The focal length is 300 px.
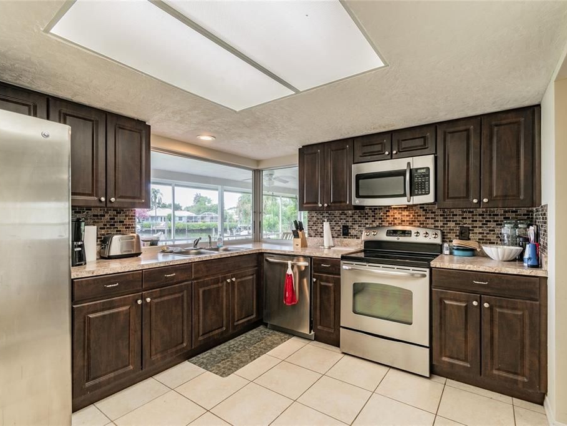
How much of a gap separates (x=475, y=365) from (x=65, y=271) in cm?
287

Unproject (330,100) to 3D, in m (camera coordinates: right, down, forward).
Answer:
(0.35, -0.85, 2.21)

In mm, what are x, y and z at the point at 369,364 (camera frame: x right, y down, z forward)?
(765, 1338, 2597)

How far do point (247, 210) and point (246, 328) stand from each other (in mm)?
1784

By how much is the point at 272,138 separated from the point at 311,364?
2.28m

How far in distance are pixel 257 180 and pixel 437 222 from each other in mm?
2588

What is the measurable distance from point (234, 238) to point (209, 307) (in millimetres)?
1506

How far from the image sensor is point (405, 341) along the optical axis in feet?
8.05

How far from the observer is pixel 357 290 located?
9.06 feet

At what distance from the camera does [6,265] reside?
1.52m

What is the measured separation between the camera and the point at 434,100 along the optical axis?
2.22 meters

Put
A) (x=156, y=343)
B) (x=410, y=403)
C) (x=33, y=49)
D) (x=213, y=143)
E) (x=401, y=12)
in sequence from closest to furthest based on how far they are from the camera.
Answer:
1. (x=401, y=12)
2. (x=33, y=49)
3. (x=410, y=403)
4. (x=156, y=343)
5. (x=213, y=143)

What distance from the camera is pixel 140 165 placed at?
2.73 metres

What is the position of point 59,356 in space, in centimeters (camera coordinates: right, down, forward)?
(-128, 82, 173)

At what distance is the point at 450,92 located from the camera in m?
2.07

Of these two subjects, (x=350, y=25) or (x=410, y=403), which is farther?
(x=410, y=403)

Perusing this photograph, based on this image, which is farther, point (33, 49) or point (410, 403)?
point (410, 403)

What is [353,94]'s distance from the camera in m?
2.10

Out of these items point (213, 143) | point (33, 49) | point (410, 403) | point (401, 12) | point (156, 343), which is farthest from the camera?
point (213, 143)

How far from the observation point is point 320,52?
5.20 feet

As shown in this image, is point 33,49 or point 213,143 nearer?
point 33,49

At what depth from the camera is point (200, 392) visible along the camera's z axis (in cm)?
219

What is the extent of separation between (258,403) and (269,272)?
150cm
